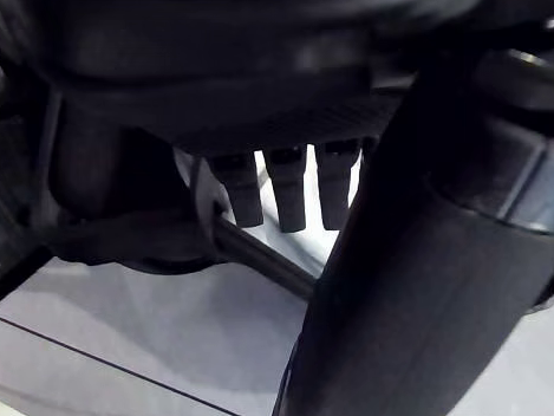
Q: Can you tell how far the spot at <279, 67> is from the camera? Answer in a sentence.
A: The spot at <279, 67> sits about 5.4 centimeters away.
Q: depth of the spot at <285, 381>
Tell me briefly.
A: Approximately 8.0 centimeters.
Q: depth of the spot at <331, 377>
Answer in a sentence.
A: It's roughly 6.3 centimeters from the lens.
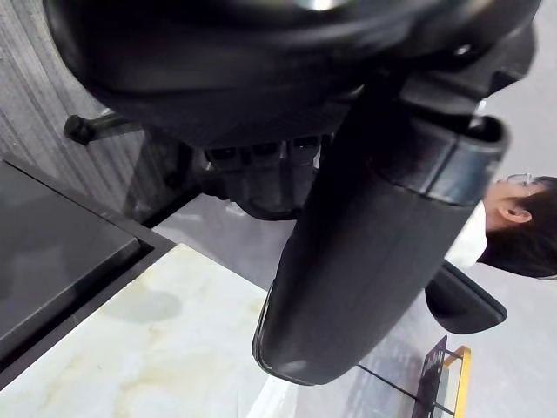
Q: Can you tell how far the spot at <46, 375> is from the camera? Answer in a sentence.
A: The spot at <46, 375> sits about 16.4 centimeters away.
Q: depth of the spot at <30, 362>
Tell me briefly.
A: Approximately 16.9 centimeters.
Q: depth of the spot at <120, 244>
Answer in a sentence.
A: It's roughly 24.6 centimeters from the lens.
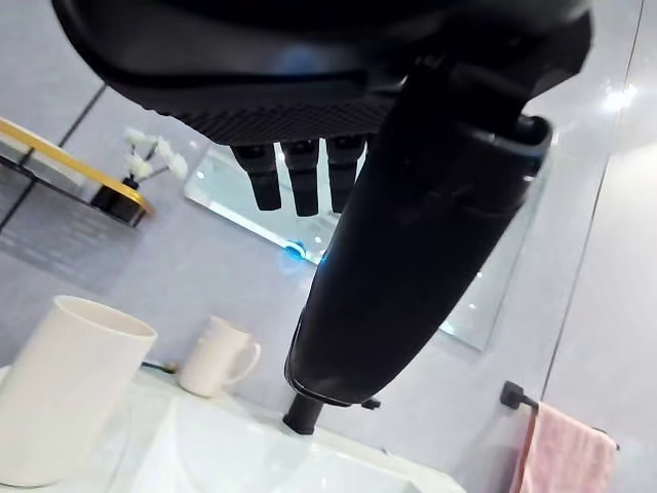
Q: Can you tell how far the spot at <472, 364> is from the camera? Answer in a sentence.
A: The spot at <472, 364> sits about 75.6 centimeters away.
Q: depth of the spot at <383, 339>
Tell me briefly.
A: Approximately 6.8 centimeters.
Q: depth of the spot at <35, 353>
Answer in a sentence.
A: It's roughly 20.0 centimeters from the lens.
